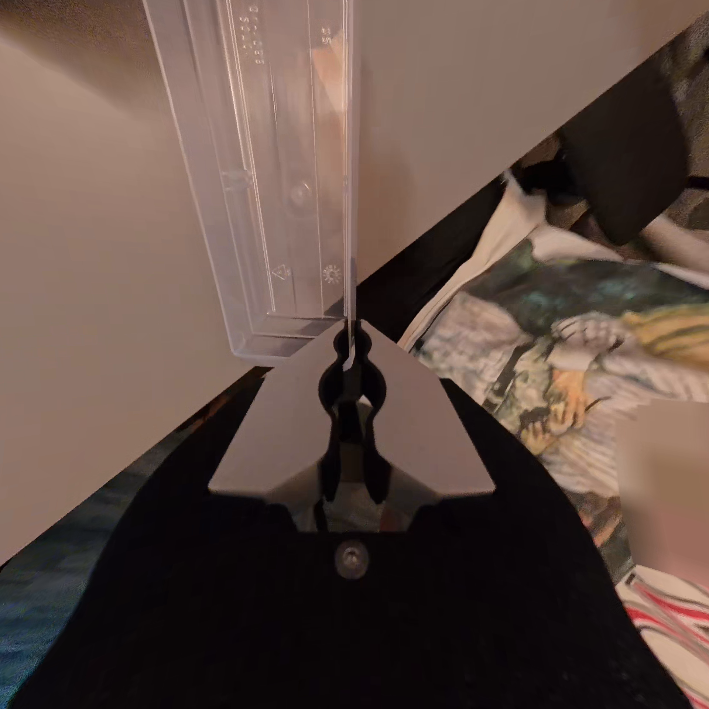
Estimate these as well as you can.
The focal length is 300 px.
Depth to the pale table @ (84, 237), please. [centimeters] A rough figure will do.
Its depth is about 20 cm.
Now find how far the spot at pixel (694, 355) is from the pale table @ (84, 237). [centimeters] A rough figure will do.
I get 46 cm.
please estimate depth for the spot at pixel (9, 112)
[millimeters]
It's about 161 mm away.
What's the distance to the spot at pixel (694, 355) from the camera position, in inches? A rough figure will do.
The camera is 9 in from the spot at pixel (694, 355).
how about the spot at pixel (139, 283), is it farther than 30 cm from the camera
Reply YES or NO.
NO
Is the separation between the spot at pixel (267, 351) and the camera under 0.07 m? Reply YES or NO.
NO
